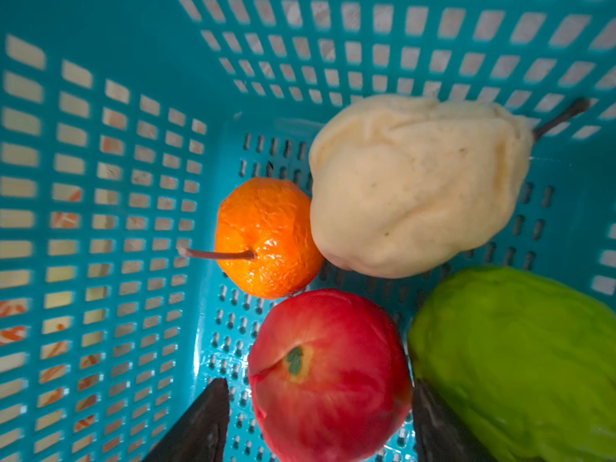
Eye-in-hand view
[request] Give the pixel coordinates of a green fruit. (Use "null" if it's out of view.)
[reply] (x=532, y=365)
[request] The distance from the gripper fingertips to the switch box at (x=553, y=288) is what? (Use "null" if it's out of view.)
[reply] null
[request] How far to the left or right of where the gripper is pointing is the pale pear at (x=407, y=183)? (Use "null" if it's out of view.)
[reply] 2.7 cm to the right
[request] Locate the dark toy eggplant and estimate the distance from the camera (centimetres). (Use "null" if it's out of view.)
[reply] null
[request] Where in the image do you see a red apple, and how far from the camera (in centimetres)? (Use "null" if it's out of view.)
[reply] (x=325, y=377), 9.0 cm
